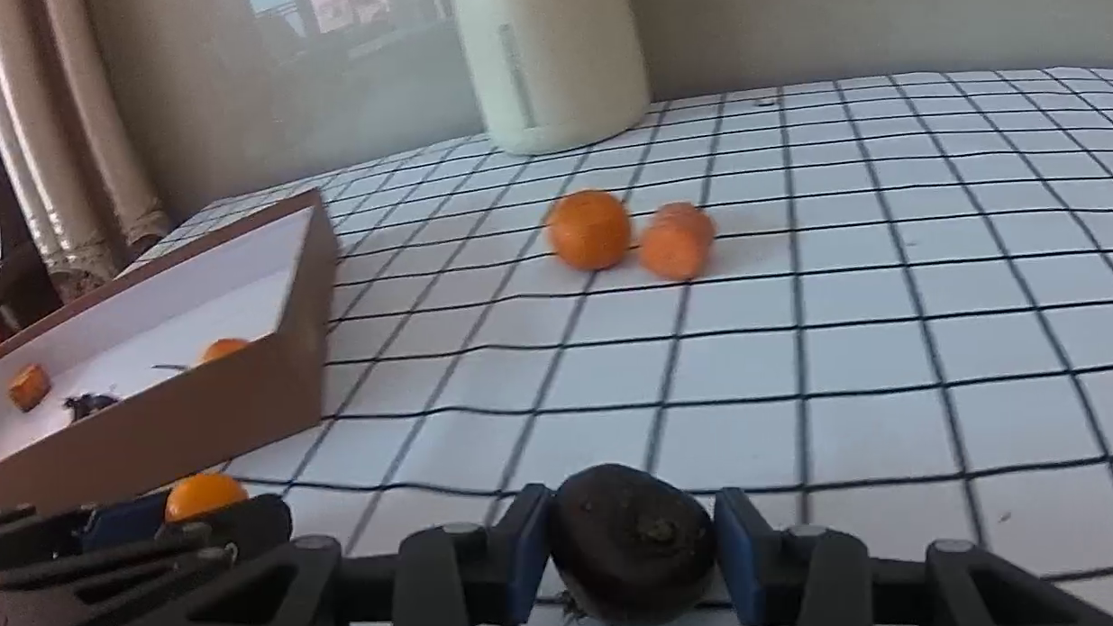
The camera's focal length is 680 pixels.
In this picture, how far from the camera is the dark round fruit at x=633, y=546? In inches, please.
Looking through the camera, the dark round fruit at x=633, y=546 is about 5in away.

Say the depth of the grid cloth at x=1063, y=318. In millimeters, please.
Seen from the camera, the grid cloth at x=1063, y=318 lies at a depth of 211mm.

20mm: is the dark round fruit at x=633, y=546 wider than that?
yes

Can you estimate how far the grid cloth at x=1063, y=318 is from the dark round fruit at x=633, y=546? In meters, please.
Taking depth into account, the dark round fruit at x=633, y=546 and the grid cloth at x=1063, y=318 are 0.19m apart.

